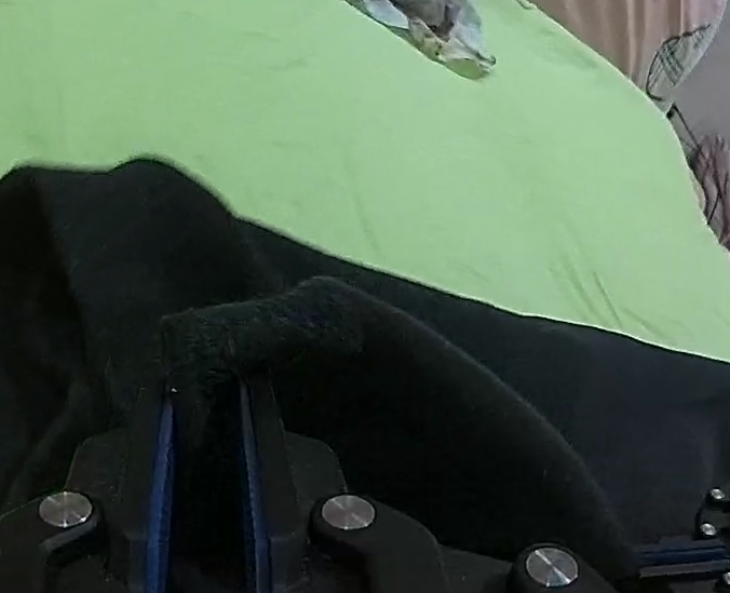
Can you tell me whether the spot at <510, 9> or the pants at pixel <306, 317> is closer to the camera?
The pants at pixel <306, 317>.

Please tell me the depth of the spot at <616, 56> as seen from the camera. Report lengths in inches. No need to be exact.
Approx. 36 in.

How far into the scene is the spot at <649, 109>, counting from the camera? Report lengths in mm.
Approx. 963 mm.

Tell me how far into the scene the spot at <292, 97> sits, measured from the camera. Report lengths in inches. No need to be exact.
Approx. 13 in.

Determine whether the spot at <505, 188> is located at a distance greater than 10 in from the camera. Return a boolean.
True

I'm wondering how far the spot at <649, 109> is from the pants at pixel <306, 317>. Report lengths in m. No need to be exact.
Approx. 1.00 m.

